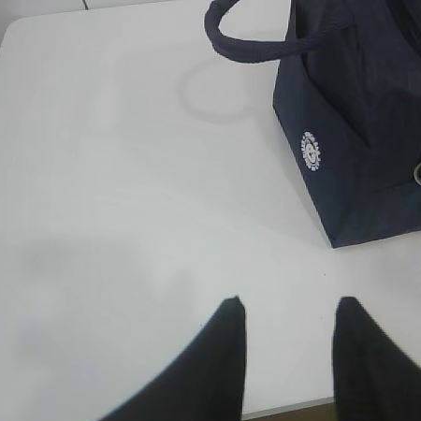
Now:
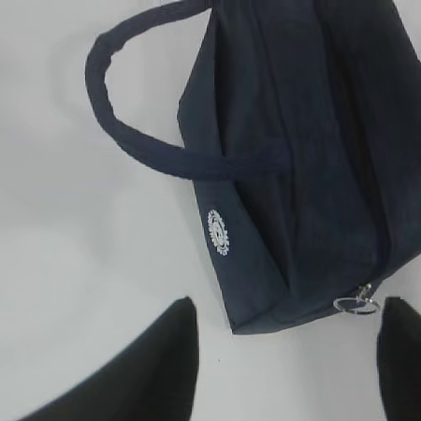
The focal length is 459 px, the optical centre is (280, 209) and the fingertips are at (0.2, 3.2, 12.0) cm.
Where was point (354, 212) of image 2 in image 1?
[411, 58]
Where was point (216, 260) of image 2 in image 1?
[310, 181]
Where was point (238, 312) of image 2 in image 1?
[333, 221]
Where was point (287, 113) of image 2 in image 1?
out of view
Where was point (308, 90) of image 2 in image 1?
out of view
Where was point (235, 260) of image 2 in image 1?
[325, 167]
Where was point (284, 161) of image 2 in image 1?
[347, 19]
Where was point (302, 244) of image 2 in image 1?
[370, 82]
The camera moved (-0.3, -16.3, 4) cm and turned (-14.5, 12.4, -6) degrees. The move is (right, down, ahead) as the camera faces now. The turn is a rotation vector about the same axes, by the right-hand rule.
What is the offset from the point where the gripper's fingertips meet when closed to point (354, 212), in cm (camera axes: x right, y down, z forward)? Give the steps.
In image 1: (411, 58)
Lens distortion: small
Corrected for the turn = (411, 58) rotated by (14.5, -12.4, 6) degrees = (340, -64)
Shift in y = -64 - 212 = -276 px
Pixels from centre = -64 - 209 = -273 px
Depth = (focal length × move down - pixels from centre × move ahead) / shift = (459 × (-16.3) - (-273) × 4) / (-276) = (-7481.7 - (-1092)) / (-276) = -6389.7 / (-276) = 23.2 cm
Right of the camera = (x - centre x) × depth / focal length = (354 - 280) × 23.2 / 459 = 3.7 cm
Down from the camera = (y - centre y) × depth / focal length = (212 - 209) × 23.2 / 459 = 0.2 cm
From the fingertips = (right, down, depth) - fingertips = (3.7, 0.2, 23.2) - (0.2, 3.2, 12.0) = (3.5, -3.0, 11.2) cm
If I closed now, would that point be between the fingertips? no
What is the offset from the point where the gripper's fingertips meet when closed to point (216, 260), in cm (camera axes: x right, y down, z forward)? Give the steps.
In image 1: (310, 181)
Lens distortion: small
Corrected for the turn = (310, 181) rotated by (14.5, -12.4, 6) degrees = (218, 57)
Shift in y = 57 - 260 = -203 px
Pixels from centre = 57 - 209 = -152 px
Depth = (focal length × move down - pixels from centre × move ahead) / shift = (459 × (-16.3) - (-152) × 4) / (-203) = (-7481.7 - (-608)) / (-203) = -6873.7 / (-203) = 33.9 cm
Right of the camera = (x - centre x) × depth / focal length = (216 - 280) × 33.9 / 459 = -4.7 cm
Down from the camera = (y - centre y) × depth / focal length = (260 - 209) × 33.9 / 459 = 3.8 cm
From the fingertips = (right, down, depth) - fingertips = (-4.7, 3.8, 33.9) - (0.2, 3.2, 12.0) = (-4.9, 0.6, 21.9) cm
If I closed now, would that point be between the fingertips? no
